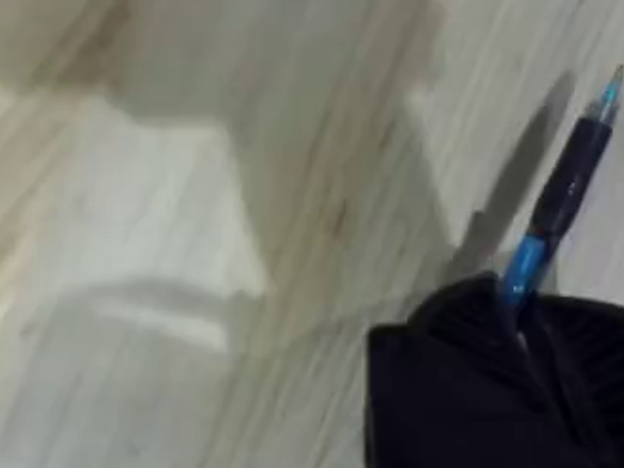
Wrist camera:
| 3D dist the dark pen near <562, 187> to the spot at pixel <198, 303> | 0.116 m |
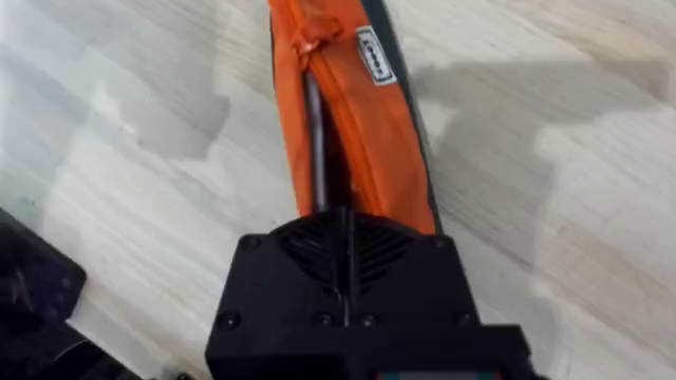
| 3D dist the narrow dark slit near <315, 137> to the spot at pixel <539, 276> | 0.196 m |
